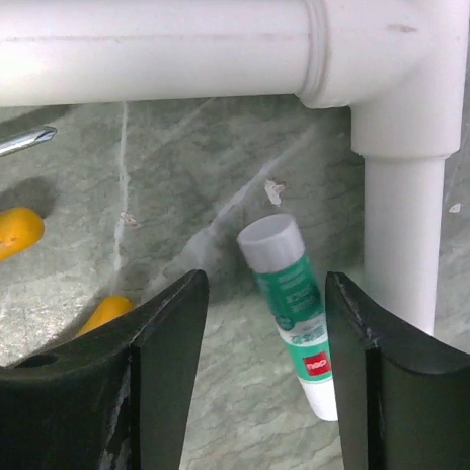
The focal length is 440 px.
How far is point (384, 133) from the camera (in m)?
0.130
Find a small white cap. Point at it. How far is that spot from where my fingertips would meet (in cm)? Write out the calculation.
Where the fingertips would meet: at (265, 280), depth ≈ 14.9 cm
Small white cap: at (269, 237), depth ≈ 13.3 cm
Ahead = object depth − fingertip depth = 13.3 − 14.9 = -1.6 cm
Right of the fingertips ≈ 0.2 cm
Down from the fingertips ≈ -1.5 cm
Straight-line distance = √(ahead² + right² + down²) = √((-1.6)² + 0.2² + (-1.5)²) = 2.2 cm
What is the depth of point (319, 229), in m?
0.161
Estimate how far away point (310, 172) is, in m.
0.154
